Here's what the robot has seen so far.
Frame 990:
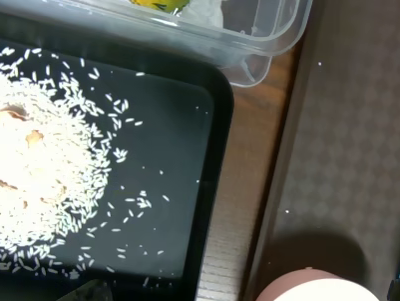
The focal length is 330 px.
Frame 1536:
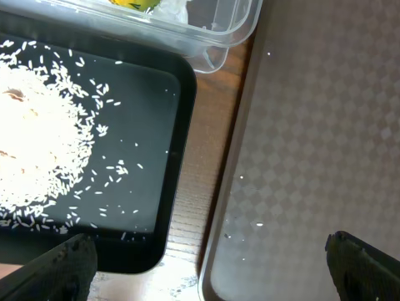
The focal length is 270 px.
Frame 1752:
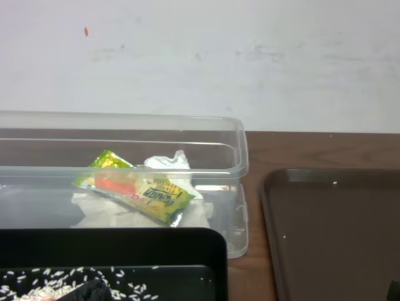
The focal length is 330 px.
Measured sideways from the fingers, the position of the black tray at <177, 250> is 0.069 metres to the left.
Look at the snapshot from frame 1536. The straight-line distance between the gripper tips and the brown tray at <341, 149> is 0.247 metres.
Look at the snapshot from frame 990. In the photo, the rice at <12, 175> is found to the left of the gripper.
